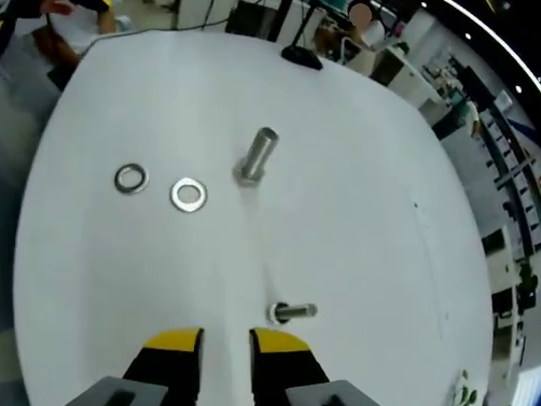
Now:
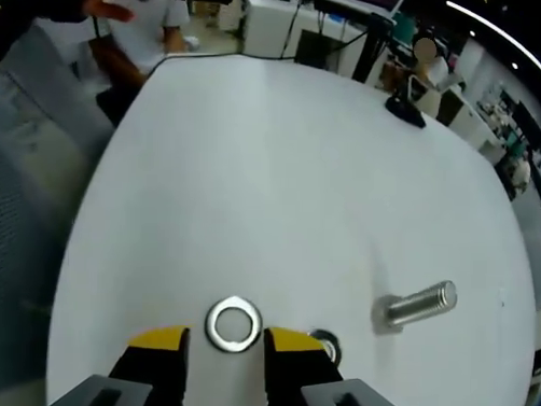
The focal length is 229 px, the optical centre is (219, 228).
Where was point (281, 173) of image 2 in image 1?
[167, 100]
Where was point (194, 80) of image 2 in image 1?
[116, 53]
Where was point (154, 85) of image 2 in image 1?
[87, 60]
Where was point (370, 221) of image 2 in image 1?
[233, 121]
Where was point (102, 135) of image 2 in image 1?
[52, 97]
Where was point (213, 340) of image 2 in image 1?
[119, 187]
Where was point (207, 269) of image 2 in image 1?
[116, 152]
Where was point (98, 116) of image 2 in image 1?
[50, 85]
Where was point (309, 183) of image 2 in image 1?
[187, 103]
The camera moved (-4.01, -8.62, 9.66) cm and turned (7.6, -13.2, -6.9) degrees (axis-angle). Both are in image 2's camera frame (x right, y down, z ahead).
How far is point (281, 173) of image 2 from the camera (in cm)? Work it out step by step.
In image 1: (167, 100)
Lens distortion: too large to triangulate
Estimated depth ≈ 18.9 cm
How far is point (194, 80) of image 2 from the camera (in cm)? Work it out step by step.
In image 1: (116, 53)
Lens distortion: too large to triangulate
Estimated depth ≈ 27.1 cm
